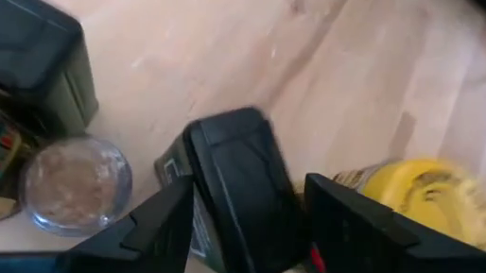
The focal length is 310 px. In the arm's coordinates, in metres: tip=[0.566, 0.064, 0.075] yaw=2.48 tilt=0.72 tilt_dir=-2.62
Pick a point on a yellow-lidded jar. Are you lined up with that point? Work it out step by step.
Yellow-lidded jar: at (429, 201)
Spot straight below the gripper: (250, 189)
Offset right in the image: about 0.041 m
Offset up in the image: about -0.006 m
Image right, in the arm's axes = (cos(yaw), sin(yaw)) = (cos(2.48), sin(2.48)) = (-0.789, 0.614)
Image up, in the arm's axes = (-sin(yaw), cos(yaw)) = (-0.614, -0.789)
Move = offset right * image right + offset up * image up = 0.041 * (-0.789, 0.614) + (-0.006) * (-0.614, -0.789) = (-0.029, 0.030) m
New position = tip + move = (0.566, 0.064) + (-0.029, 0.030) = (0.537, 0.094) m
Length of the move = sqrt((-0.029)^2 + 0.030^2) = 0.042 m
Lined up (within 0.02 m)? 0.042 >= 0.02, so no
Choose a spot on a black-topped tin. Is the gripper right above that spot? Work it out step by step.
Black-topped tin: at (235, 174)
Spot straight below the gripper: (250, 189)
Offset right in the image: about -0.010 m
Offset up in the image: about 0.002 m
Image right, in the arm's axes = (cos(yaw), sin(yaw)) = (cos(2.48), sin(2.48)) = (-0.789, 0.614)
Image up, in the arm's axes = (-sin(yaw), cos(yaw)) = (-0.614, -0.789)
Move = offset right * image right + offset up * image up = -0.010 * (-0.789, 0.614) + 0.002 * (-0.614, -0.789) = (0.007, -0.008) m
New position = tip + move = (0.566, 0.064) + (0.007, -0.008) = (0.573, 0.056) m
Length of the move = sqrt(0.007^2 + (-0.008)^2) = 0.011 m
Lined up (within 0.02 m)? 0.011 < 0.02, so yes
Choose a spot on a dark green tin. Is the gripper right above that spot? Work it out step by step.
Dark green tin: at (13, 46)
Spot straight below the gripper: (250, 189)
Offset right in the image: about -0.077 m
Offset up in the image: about 0.034 m
Image right, in the arm's axes = (cos(yaw), sin(yaw)) = (cos(2.48), sin(2.48)) = (-0.789, 0.614)
Image up, in the arm's axes = (-sin(yaw), cos(yaw)) = (-0.614, -0.789)
Move = offset right * image right + offset up * image up = -0.077 * (-0.789, 0.614) + 0.034 * (-0.614, -0.789) = (0.040, -0.074) m
New position = tip + move = (0.566, 0.064) + (0.040, -0.074) = (0.606, -0.010) m
Length of the move = sqrt(0.040^2 + (-0.074)^2) = 0.084 m
Lined up (within 0.02 m)? 0.084 >= 0.02, so no
